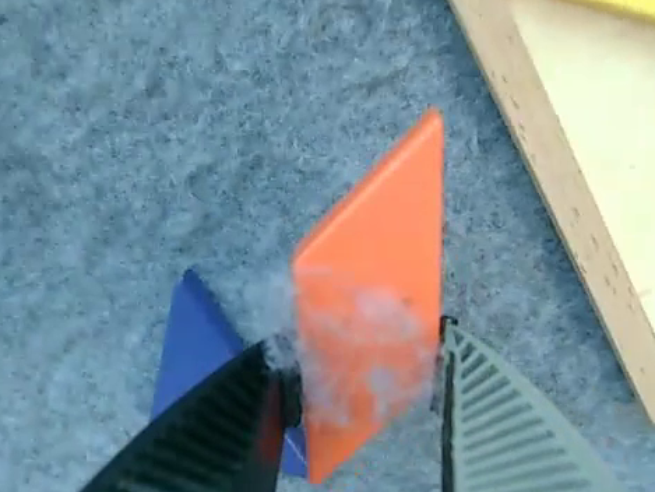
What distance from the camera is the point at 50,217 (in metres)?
0.154

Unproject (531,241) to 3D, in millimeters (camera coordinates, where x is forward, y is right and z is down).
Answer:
(145, 47, -1)

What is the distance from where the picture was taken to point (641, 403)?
147 millimetres

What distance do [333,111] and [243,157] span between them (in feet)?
0.076

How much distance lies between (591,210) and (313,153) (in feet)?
0.202

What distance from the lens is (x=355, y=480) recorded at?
0.173 metres

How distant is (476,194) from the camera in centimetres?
14.2

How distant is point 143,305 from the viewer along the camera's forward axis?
0.160m

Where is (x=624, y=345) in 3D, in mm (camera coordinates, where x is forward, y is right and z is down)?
(141, 68, 23)

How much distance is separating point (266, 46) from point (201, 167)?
31 mm

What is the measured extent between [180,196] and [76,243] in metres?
0.030

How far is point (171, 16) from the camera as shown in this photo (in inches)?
5.33

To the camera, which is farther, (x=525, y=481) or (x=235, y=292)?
(x=235, y=292)

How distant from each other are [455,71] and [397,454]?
10.0 centimetres

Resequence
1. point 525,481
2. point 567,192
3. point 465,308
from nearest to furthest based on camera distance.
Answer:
point 525,481, point 567,192, point 465,308

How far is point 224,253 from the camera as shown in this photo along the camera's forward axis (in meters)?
0.153

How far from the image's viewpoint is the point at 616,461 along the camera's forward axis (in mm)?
163

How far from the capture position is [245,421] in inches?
3.98

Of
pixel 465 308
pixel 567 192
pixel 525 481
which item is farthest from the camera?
pixel 465 308

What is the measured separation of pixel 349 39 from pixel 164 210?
5.8cm

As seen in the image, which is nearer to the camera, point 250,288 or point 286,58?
point 286,58

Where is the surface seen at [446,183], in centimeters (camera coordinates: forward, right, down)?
(14.2, 2.7, -1.4)

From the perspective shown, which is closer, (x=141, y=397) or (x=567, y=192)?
(x=567, y=192)
